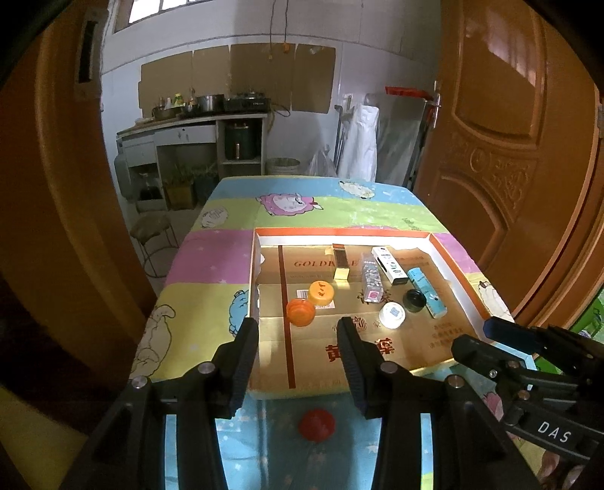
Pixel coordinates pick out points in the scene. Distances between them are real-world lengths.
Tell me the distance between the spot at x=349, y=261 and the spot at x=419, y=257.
About 12.9 cm.
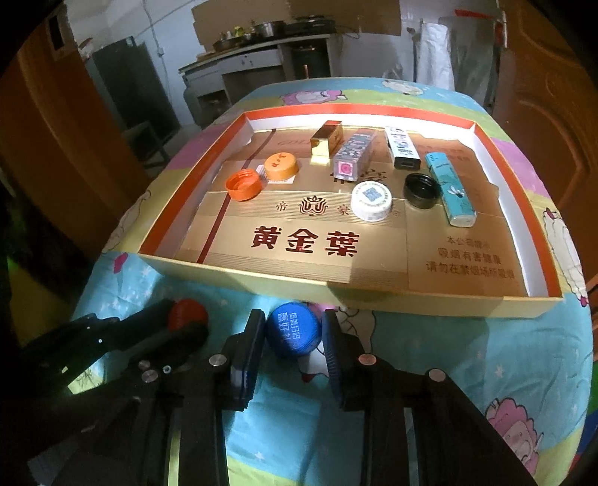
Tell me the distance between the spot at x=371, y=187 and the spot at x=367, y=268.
About 6.0 cm.
